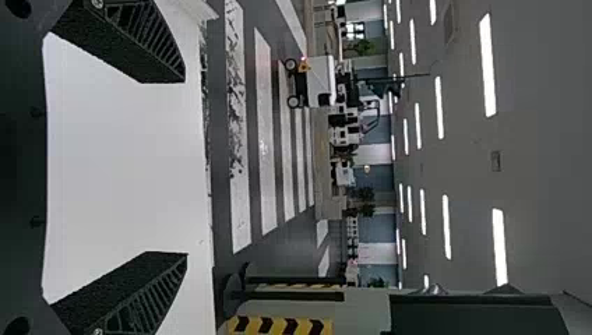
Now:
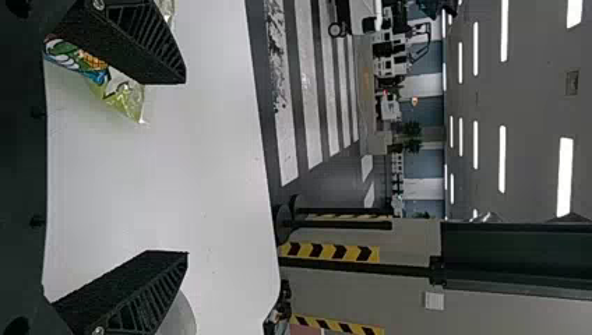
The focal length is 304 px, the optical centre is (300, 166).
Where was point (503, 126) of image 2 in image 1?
[445, 195]
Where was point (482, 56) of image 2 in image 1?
[423, 132]
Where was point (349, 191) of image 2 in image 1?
[304, 257]
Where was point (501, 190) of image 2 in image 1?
[448, 257]
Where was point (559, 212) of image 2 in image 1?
[498, 282]
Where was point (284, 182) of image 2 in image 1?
[235, 249]
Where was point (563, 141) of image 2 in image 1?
[494, 212]
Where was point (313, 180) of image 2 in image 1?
[267, 246]
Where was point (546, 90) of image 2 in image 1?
[477, 165]
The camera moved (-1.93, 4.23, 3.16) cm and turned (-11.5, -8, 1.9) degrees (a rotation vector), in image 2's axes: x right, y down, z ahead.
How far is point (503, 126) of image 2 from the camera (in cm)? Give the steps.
Match in image 1: (445, 195)
Lens distortion: small
Corrected for the turn = (445, 195) rotated by (11.5, 8, -1.9) degrees = (502, 128)
Parallax in y = 128 − 126 = 2 px, too small to triangulate
Depth by eye ≈ 548.4 cm
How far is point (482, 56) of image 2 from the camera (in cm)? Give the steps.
Match in image 1: (423, 132)
Lens distortion: small
Corrected for the turn = (423, 132) rotated by (11.5, 8, -1.9) degrees = (481, 57)
Parallax in x = 481 − 482 = -1 px, too small to triangulate
Depth by eye ≈ 679.6 cm
